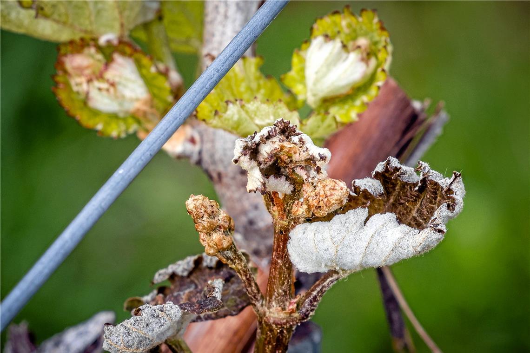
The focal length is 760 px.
<question>Quick one: depth of the green leaf at (340, 68), in centimeters? Leave out the unit.</question>
<answer>12</answer>
<question>Quick one: depth of the spot at pixel (383, 192), in centimeters? Leave out the unit.</question>
<answer>10</answer>
<question>Quick one: depth of the dried brown bud at (280, 159), in centimeters? Leave out the unit.</question>
<answer>9</answer>
